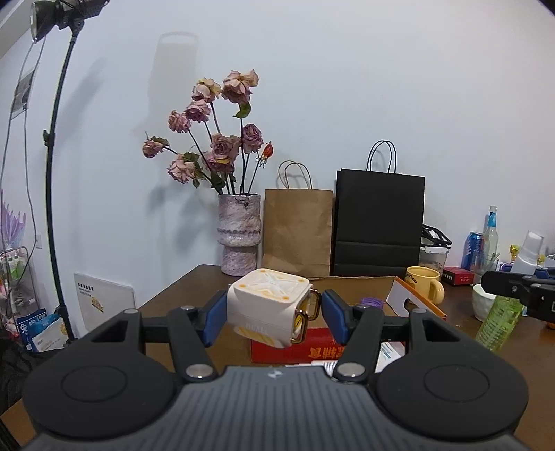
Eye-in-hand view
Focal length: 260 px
With columns numbered from the right edge, is the column shift that would bring the open cardboard box at column 361, row 288 to the centre positive or negative?
positive

If the camera panned left, would the open cardboard box at column 361, row 288's distance from the centre of the view grow?
yes

